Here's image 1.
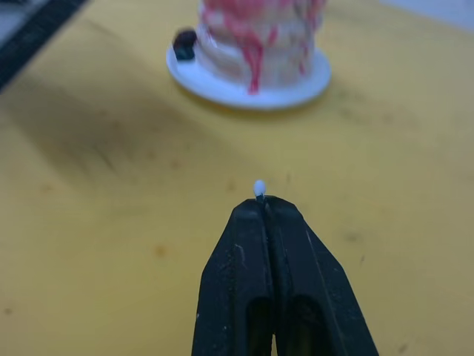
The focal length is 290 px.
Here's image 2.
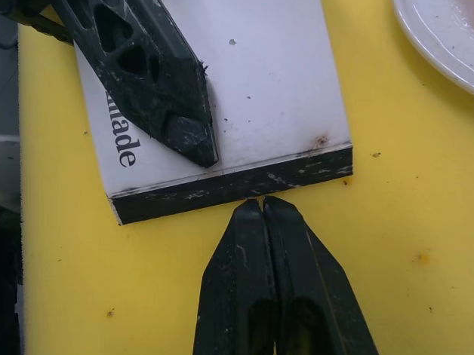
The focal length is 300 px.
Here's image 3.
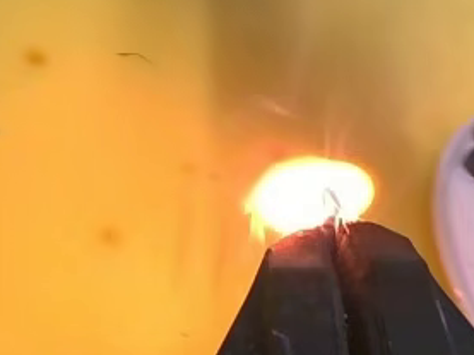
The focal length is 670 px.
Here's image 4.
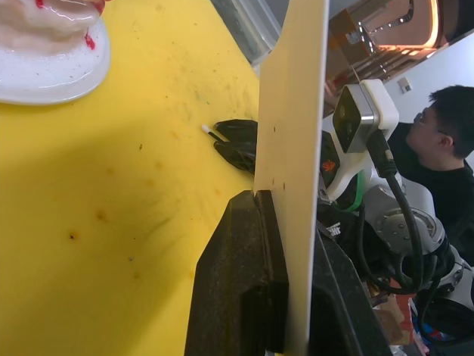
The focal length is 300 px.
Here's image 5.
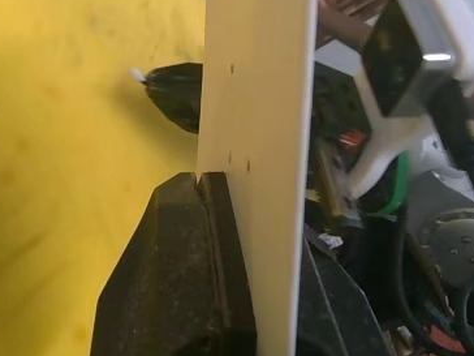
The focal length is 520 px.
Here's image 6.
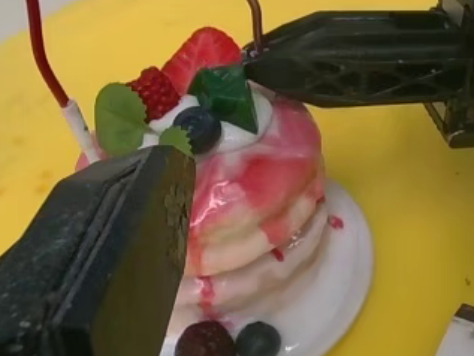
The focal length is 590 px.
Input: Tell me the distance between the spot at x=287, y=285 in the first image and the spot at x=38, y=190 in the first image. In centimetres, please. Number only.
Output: 13.5
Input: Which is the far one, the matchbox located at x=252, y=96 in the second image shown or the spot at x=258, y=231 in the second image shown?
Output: matchbox located at x=252, y=96 in the second image shown
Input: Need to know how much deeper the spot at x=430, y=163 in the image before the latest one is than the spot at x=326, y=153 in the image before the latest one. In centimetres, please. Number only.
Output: 5.2
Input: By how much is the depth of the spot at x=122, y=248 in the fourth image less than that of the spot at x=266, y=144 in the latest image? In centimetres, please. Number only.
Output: 5.9
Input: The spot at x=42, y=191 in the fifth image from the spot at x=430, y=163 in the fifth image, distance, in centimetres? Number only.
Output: 20.8
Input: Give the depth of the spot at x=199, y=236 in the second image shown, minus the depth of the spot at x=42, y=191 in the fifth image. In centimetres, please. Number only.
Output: -6.0
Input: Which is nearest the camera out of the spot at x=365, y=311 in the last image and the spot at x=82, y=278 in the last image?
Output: spot at x=82, y=278 in the last image
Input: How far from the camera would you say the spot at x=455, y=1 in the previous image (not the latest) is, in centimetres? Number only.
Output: 20.4
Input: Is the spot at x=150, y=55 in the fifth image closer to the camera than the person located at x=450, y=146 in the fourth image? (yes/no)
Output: yes
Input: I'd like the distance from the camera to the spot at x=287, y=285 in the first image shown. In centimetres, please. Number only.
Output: 6.1
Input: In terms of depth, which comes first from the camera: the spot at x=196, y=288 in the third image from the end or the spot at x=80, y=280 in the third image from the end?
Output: spot at x=196, y=288 in the third image from the end
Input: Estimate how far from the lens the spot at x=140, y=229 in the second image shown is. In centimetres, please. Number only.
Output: 10.8
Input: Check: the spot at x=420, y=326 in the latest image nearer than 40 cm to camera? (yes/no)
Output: yes
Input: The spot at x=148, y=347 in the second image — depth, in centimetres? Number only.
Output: 9.5
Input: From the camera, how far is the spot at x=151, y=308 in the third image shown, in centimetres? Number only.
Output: 17.3
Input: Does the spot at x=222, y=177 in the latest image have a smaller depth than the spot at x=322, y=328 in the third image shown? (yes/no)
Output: no
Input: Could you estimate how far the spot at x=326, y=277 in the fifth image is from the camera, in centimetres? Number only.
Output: 7.1
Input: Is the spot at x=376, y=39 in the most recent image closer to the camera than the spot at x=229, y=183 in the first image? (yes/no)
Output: no
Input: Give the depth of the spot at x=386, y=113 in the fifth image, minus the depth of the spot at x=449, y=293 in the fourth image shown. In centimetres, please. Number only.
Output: -5.6
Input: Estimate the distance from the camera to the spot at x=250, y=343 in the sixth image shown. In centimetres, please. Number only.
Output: 19.9
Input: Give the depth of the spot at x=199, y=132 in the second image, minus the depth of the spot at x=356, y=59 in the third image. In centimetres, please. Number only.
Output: -15.9
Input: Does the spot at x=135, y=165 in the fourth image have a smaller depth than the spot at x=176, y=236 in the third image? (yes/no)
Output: yes
